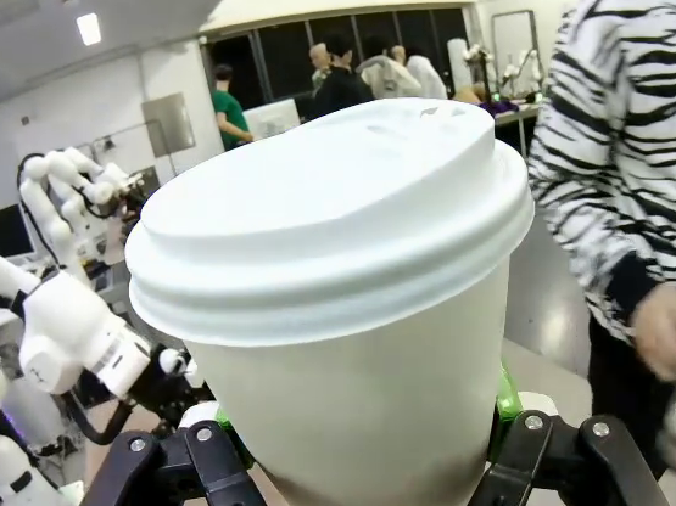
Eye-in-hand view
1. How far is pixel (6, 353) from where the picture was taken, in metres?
1.861 m.
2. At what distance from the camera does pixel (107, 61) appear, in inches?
200.1 in.
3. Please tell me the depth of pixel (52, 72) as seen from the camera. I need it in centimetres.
467.9 cm or so.
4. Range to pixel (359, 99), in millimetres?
It's 2932 mm away.
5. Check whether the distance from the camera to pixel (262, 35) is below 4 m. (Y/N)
N.
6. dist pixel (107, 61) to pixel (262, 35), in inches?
roughly 88.1 in
